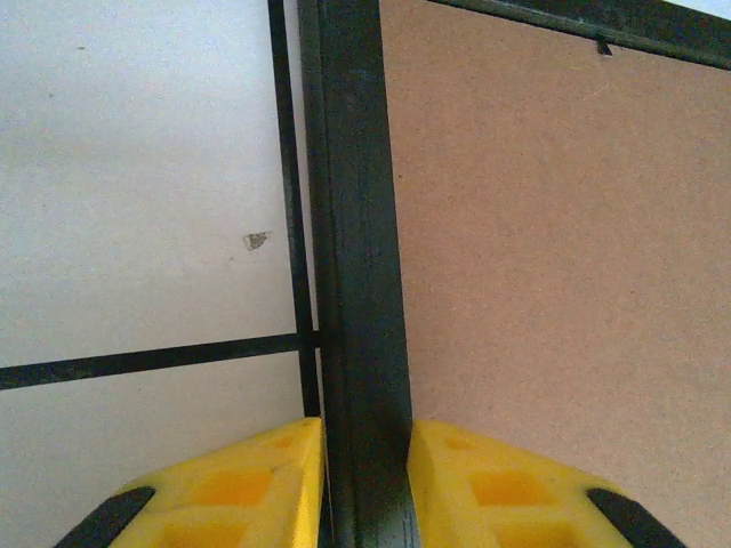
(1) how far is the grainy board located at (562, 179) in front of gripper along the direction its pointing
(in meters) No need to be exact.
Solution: 0.07 meters.
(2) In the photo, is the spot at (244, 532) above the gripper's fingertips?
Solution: No.
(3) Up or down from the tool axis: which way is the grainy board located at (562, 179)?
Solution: Up.
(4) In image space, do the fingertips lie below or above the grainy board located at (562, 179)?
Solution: Below.
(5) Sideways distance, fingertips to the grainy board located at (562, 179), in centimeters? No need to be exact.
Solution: Right by 6 centimeters.
